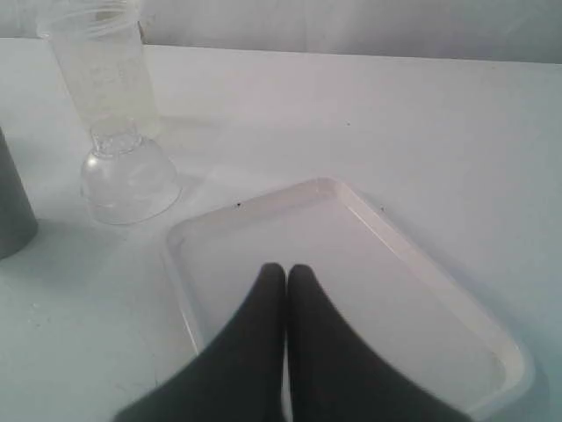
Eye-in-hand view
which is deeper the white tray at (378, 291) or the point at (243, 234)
the point at (243, 234)
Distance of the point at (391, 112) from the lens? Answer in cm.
55.4 centimeters
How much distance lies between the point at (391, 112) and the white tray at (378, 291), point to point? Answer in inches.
11.9 inches
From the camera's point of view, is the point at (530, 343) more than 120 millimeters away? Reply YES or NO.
YES
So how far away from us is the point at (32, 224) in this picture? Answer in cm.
38.9 centimeters
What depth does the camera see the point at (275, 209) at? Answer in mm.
402 millimeters
